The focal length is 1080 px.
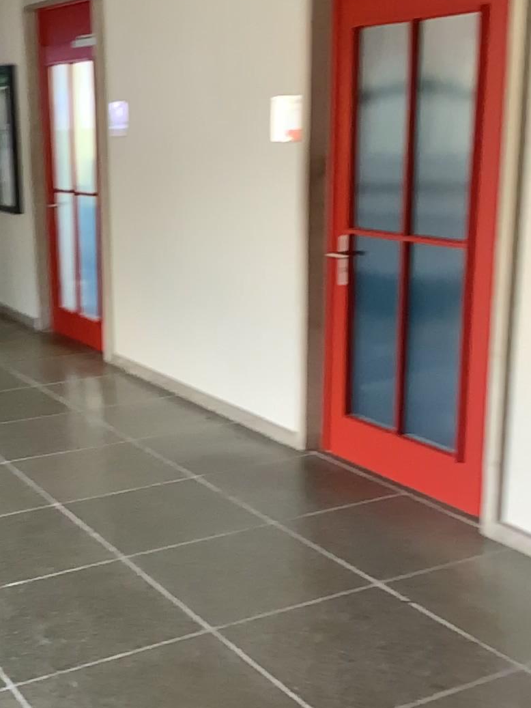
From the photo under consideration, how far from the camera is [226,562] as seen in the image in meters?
4.04

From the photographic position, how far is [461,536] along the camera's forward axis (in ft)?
14.1

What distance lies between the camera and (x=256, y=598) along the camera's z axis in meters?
3.74

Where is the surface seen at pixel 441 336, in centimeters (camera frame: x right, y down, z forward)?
(74, -7, 466)

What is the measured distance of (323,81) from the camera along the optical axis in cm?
482

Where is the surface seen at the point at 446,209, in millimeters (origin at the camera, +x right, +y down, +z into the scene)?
(749, -601, 4591)

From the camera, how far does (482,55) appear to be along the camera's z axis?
419 centimetres

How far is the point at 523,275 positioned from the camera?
4.07 meters

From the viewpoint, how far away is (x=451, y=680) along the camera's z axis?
3.21 meters

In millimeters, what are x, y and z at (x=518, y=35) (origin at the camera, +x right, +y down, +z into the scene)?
(887, -1124, 3922)

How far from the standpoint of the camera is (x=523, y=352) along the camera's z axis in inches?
161

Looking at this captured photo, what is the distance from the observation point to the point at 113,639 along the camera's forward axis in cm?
343
